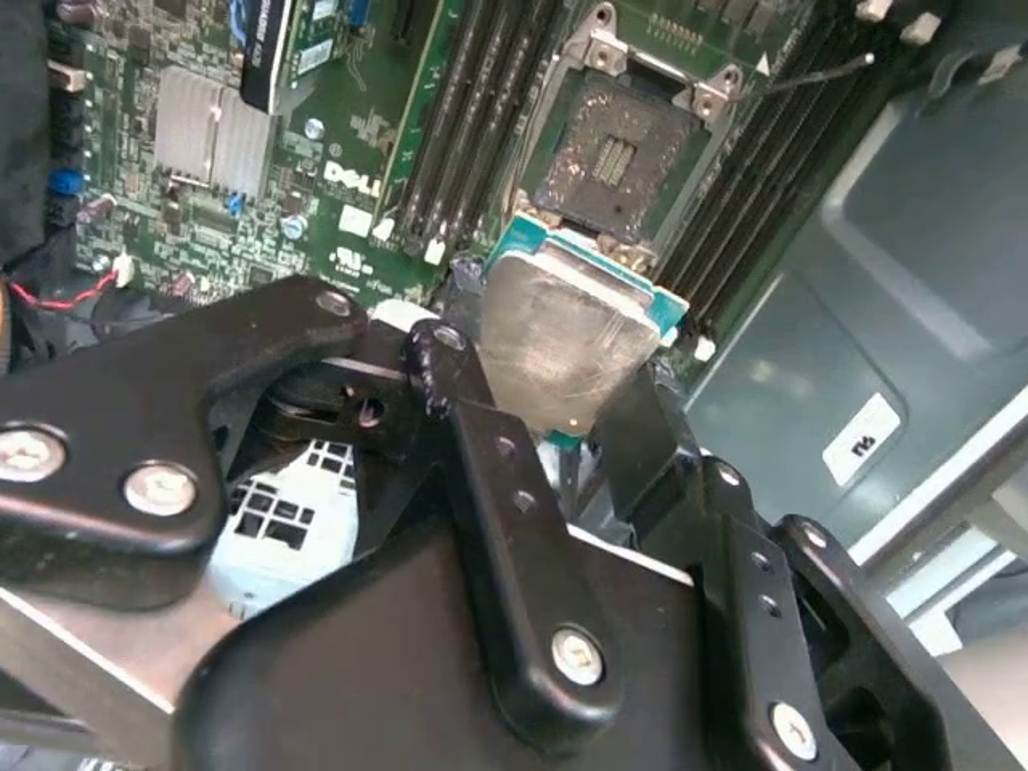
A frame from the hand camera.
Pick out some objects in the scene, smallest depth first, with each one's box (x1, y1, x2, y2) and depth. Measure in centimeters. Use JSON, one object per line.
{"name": "silver heatsink", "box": [479, 249, 660, 435], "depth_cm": 14.4}
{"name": "green motherboard", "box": [51, 0, 810, 305], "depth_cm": 24.3}
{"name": "black memory slot", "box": [422, 0, 524, 239], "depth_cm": 24.6}
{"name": "black memory slot", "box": [448, 0, 562, 246], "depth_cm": 24.8}
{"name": "silver heatsink", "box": [154, 66, 273, 196], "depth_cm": 25.7}
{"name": "metal CPU socket", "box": [532, 72, 697, 244], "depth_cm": 26.2}
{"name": "black memory slot", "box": [398, 0, 492, 249], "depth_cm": 26.5}
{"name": "black memory slot", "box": [659, 24, 832, 294], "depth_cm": 26.7}
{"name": "white plastic part", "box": [371, 217, 395, 241], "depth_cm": 26.8}
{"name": "white plastic part", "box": [424, 239, 447, 265], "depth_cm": 27.6}
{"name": "white plastic part", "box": [112, 252, 135, 289], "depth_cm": 29.8}
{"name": "white plastic part", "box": [694, 336, 716, 363], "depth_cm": 30.1}

